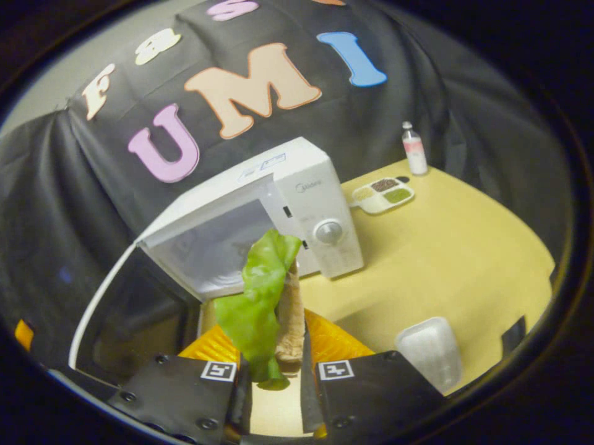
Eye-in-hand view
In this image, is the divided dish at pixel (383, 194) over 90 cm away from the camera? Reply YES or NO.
NO

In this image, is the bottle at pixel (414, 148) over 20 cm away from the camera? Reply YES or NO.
YES

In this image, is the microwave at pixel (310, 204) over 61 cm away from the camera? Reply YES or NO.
NO

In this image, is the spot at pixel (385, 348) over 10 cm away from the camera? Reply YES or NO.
YES

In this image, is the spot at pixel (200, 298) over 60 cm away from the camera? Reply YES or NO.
NO

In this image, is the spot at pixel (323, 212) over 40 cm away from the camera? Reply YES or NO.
NO

